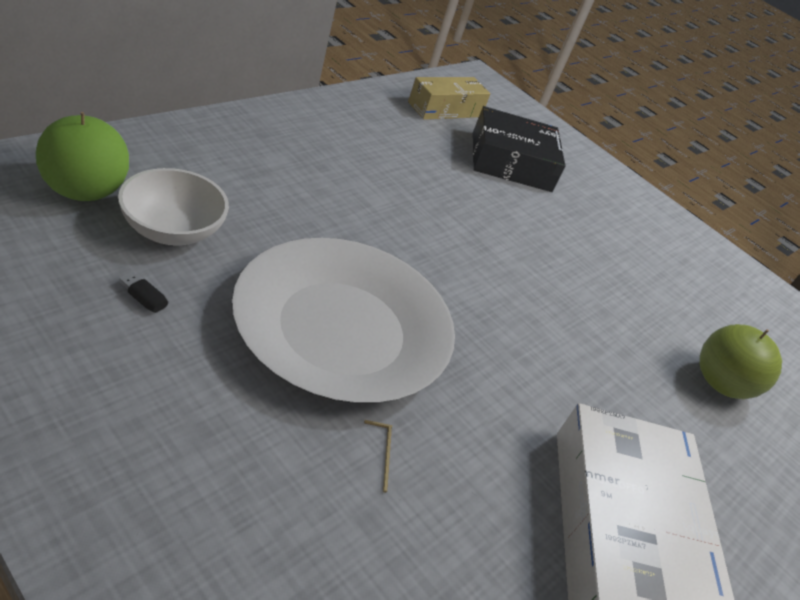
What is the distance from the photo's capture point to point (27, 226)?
1.859 ft

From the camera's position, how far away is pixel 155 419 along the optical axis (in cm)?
47.5

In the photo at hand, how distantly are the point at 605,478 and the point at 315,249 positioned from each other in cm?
29.1

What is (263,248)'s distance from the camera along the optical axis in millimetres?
622

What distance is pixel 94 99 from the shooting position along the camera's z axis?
103.7 centimetres

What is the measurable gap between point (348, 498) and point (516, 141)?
476 mm

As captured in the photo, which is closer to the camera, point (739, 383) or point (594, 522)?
point (594, 522)

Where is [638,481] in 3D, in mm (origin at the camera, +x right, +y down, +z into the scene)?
(162, 123, 496)

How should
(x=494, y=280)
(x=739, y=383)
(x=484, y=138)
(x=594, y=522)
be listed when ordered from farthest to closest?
(x=484, y=138) > (x=494, y=280) > (x=739, y=383) > (x=594, y=522)

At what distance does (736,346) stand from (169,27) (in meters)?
0.859

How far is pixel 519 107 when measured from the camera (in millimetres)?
953

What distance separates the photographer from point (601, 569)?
0.439 m

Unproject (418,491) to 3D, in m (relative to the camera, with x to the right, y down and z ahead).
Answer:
(0.012, 0.128, 0.490)

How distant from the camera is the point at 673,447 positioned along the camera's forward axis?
52.8 cm

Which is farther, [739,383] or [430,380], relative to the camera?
[739,383]

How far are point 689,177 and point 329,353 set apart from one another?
2.176 meters

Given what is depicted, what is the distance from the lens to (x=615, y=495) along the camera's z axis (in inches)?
18.98

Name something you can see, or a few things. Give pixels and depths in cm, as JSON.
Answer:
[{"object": "hex key", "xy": [387, 450], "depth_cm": 50.4}, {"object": "box", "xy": [448, 97], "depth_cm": 85.2}]
